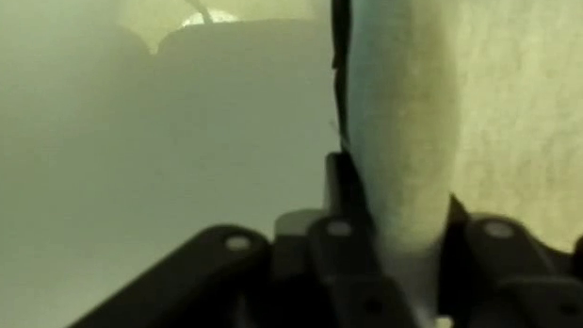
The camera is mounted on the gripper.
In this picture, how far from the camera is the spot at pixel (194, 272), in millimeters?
Approx. 113 millimeters
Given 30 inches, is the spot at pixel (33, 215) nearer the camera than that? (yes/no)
Yes
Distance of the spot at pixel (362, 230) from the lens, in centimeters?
Approx. 13.1 centimeters
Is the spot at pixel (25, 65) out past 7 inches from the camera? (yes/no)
Yes
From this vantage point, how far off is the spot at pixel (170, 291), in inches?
Approx. 4.2 inches
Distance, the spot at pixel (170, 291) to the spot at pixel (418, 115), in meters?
Approx. 0.059 meters
